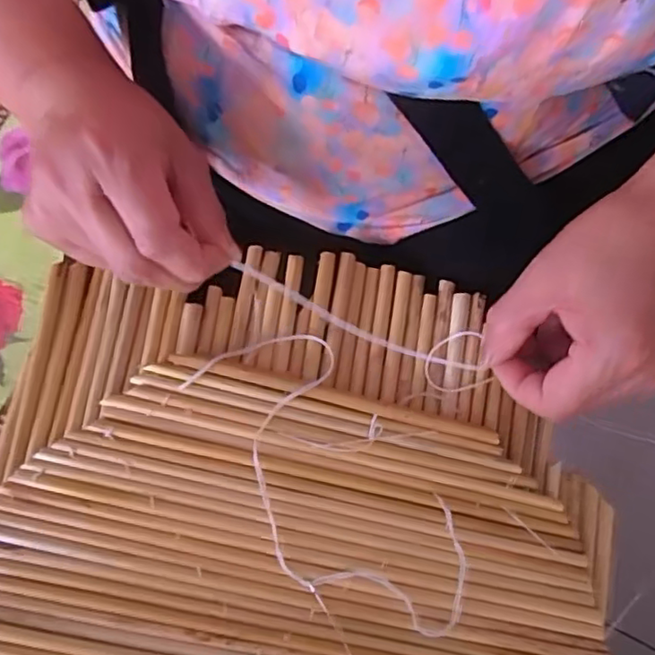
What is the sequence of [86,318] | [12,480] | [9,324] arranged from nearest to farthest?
1. [12,480]
2. [86,318]
3. [9,324]

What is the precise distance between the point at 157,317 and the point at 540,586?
0.257 metres

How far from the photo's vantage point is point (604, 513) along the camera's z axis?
0.320m

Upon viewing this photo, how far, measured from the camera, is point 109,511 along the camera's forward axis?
1.036ft

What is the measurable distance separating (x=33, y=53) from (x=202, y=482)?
21.3 centimetres

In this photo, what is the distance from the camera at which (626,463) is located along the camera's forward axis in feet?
2.615

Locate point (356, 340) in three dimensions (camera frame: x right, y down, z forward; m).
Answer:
(0.019, 0.010, 0.348)

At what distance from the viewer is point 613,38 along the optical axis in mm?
228

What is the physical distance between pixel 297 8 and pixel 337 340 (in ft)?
0.528

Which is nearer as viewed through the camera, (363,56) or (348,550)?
(363,56)

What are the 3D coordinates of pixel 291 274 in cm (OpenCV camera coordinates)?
(-1.7, -2.7, 35.4)

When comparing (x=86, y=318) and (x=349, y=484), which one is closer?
(x=349, y=484)

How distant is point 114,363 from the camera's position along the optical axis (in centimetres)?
34.8

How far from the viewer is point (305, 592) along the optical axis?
298 mm

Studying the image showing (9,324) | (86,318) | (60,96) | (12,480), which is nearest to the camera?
(60,96)

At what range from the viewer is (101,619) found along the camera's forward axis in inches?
11.80

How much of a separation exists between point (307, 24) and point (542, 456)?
0.801ft

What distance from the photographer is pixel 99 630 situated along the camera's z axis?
0.976ft

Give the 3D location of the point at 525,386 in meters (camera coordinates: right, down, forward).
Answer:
(0.093, 0.028, 0.267)

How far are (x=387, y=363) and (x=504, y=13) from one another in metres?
0.182

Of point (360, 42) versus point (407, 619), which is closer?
point (360, 42)

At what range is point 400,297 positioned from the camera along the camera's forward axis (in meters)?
0.353

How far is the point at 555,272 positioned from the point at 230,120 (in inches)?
7.19
